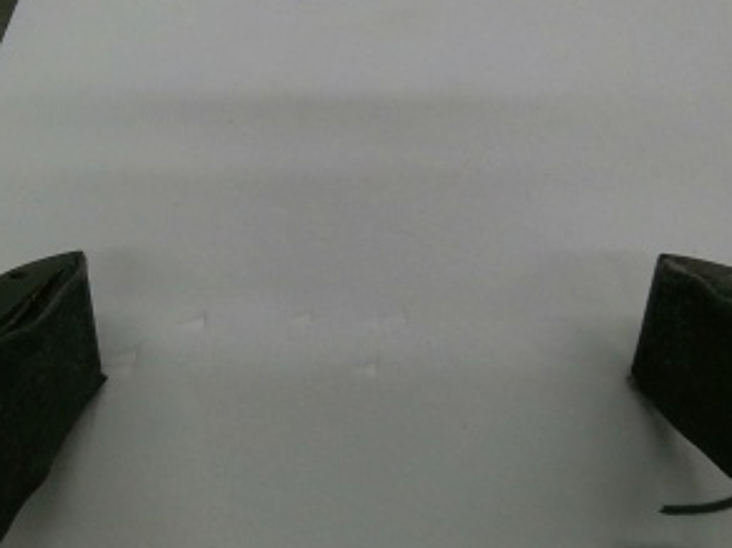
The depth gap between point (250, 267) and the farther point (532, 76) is 2.2 cm.
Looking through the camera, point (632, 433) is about 9.5 cm away.
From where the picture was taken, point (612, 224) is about 11.4 cm away.
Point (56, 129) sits 11.5 cm from the camera.
